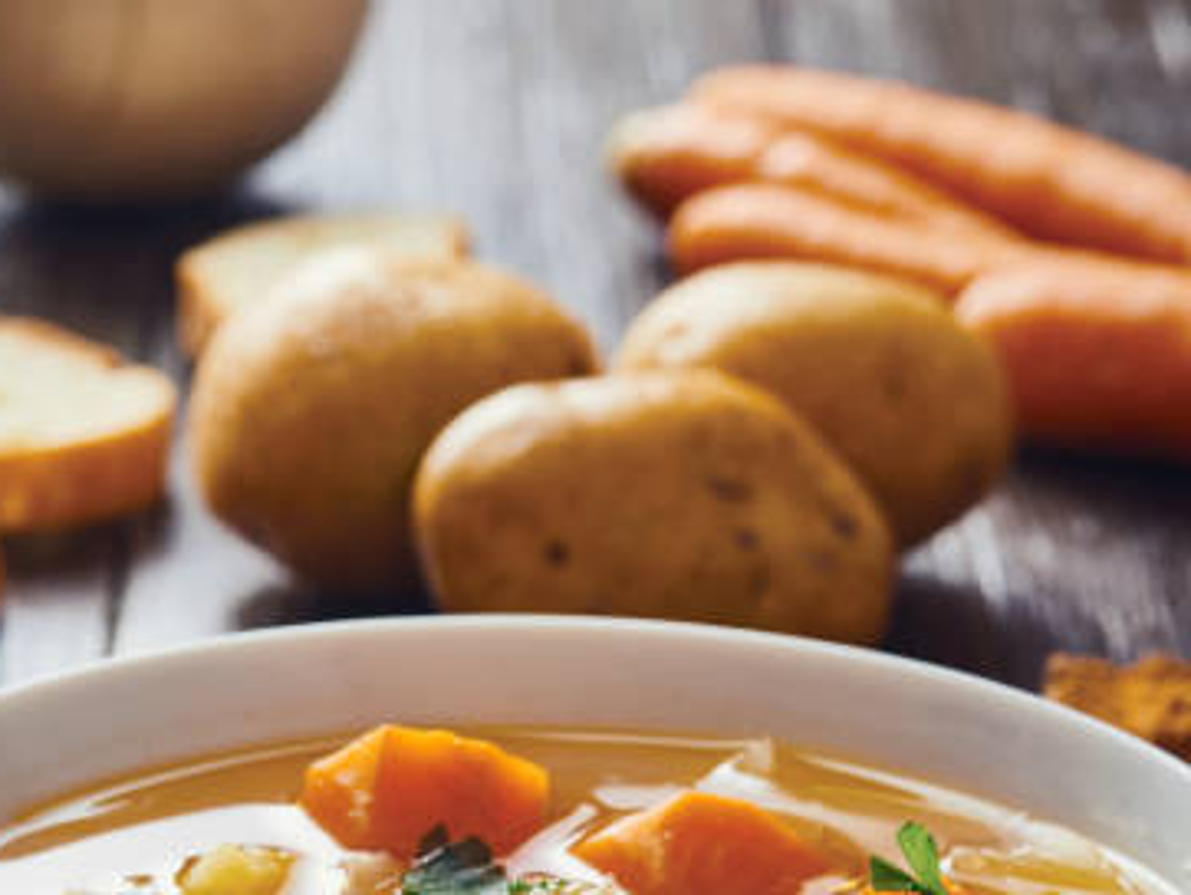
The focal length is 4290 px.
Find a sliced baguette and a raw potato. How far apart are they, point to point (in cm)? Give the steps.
Sliced baguette: pixel (284, 248), depth ~ 83.7 cm
Raw potato: pixel (653, 508), depth ~ 66.4 cm
Gap in the image plane ~ 8.8 cm
Depth gap = 83.7 - 66.4 = 17.3 cm
Distance = sqrt(gap in the image plane**2 + depth gap**2) = sqrt(8.8**2 + 17.3**2) = 19.4 cm
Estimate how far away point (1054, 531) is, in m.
0.750
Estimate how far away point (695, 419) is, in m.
0.669
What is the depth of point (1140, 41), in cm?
100.2
